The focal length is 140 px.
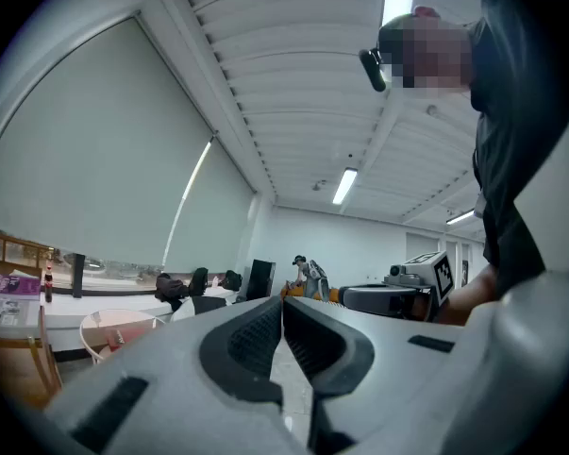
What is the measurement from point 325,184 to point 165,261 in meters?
3.039

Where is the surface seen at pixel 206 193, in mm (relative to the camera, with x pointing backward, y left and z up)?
(-1759, 1067, 461)

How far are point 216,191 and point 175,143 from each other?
0.914 meters

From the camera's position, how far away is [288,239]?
3886 millimetres

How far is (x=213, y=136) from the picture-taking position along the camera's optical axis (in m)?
1.618

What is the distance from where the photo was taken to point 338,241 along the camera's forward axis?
372.0 cm

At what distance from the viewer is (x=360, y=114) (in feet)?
4.306

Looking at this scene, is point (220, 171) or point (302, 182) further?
point (302, 182)

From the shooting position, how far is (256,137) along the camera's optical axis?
6.651ft

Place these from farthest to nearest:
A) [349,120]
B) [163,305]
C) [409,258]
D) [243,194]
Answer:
[409,258] → [243,194] → [349,120] → [163,305]

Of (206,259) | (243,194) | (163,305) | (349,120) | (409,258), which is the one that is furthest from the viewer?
(409,258)

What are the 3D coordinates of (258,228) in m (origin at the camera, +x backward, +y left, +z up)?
(-3.300, 0.622, -0.034)

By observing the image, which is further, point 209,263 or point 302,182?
point 302,182

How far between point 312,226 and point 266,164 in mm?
2069

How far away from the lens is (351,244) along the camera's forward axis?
3.653 metres

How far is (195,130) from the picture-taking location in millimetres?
1311

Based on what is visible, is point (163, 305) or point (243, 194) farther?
point (243, 194)

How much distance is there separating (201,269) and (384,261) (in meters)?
4.238

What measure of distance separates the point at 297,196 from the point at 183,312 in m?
3.514

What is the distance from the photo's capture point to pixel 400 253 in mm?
3397

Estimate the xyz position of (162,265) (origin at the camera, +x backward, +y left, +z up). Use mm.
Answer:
(-1211, 1306, -415)

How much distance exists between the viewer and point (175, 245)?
1378 mm

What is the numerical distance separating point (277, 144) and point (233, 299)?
2.973 meters
